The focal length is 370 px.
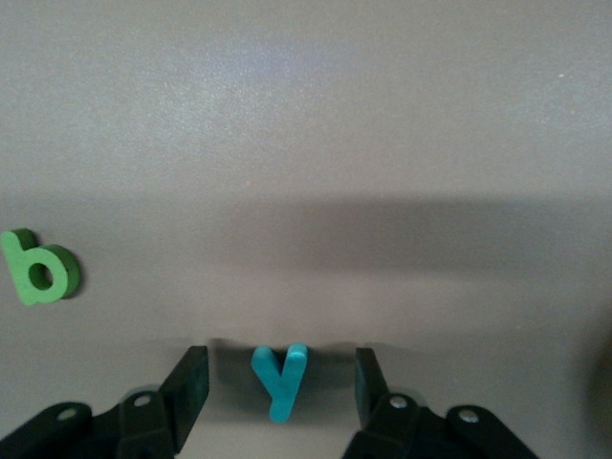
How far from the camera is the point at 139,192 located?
0.151m

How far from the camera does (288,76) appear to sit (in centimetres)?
14.0

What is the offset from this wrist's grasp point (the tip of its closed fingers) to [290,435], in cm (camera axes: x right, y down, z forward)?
(0.3, 3.3, 0.3)

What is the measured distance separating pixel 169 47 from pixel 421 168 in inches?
4.22

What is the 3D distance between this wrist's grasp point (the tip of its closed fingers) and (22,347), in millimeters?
120

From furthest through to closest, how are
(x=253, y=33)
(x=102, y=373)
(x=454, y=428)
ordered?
(x=102, y=373) > (x=253, y=33) > (x=454, y=428)

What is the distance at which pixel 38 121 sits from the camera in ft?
0.487

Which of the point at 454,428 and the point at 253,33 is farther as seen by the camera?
the point at 253,33

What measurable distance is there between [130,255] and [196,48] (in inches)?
3.47

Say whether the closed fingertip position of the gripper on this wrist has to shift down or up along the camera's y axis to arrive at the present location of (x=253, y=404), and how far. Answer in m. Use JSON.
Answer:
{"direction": "down", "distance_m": 0.018}

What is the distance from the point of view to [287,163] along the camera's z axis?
0.145m

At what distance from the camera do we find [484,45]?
13.4 centimetres

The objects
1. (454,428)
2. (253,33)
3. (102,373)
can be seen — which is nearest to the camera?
(454,428)

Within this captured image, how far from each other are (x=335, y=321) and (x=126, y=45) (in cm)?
13.7

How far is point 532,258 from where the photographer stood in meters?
0.146

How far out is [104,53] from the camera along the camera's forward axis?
142 millimetres

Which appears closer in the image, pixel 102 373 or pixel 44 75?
pixel 44 75

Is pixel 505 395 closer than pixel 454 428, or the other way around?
pixel 454 428

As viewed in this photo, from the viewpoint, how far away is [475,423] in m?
0.100

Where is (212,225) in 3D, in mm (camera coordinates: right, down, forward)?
(-39, -2, 152)

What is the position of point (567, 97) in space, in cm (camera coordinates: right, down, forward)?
(9.6, -4.9, 13.5)

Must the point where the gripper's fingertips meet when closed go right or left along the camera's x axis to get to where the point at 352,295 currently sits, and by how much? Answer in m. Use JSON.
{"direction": "right", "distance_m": 0.029}

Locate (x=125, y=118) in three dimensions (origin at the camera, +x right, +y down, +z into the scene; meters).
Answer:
(-0.073, -0.045, 0.146)

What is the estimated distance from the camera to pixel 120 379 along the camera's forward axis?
0.548 ft

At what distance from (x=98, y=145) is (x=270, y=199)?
0.073 m

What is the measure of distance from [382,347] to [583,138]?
0.368 ft

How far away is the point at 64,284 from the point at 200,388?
0.071 m
